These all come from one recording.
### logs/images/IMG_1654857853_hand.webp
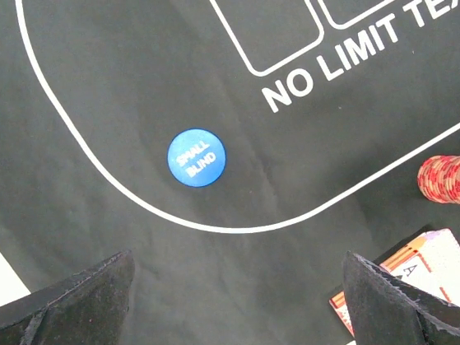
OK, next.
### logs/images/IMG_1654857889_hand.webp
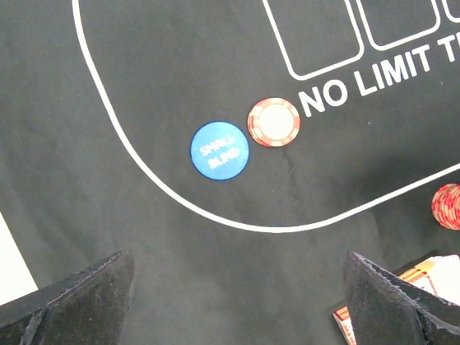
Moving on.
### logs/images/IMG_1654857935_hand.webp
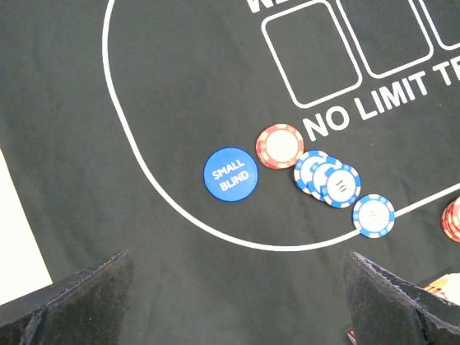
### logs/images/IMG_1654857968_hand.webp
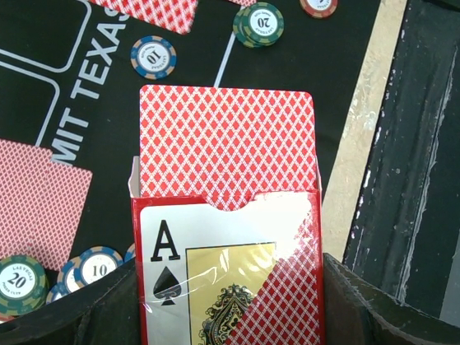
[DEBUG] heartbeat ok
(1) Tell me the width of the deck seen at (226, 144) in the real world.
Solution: 4.3cm
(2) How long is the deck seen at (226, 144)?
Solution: 6.1cm
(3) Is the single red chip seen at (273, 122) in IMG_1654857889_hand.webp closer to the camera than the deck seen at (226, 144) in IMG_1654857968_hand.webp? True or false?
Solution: false
